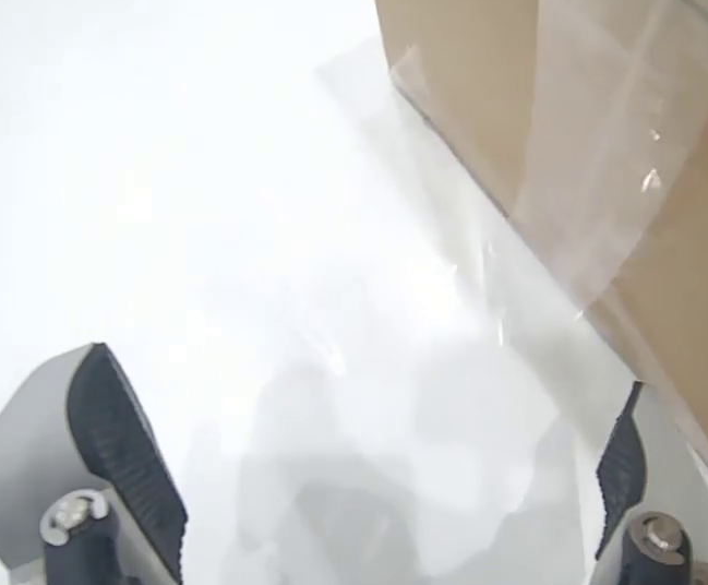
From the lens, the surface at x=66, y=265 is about 223mm away.
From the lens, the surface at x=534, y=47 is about 125mm away.
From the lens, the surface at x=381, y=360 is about 175mm away.
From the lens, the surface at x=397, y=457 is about 160mm away.
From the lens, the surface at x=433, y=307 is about 180mm away.
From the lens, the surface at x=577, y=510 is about 142mm away.
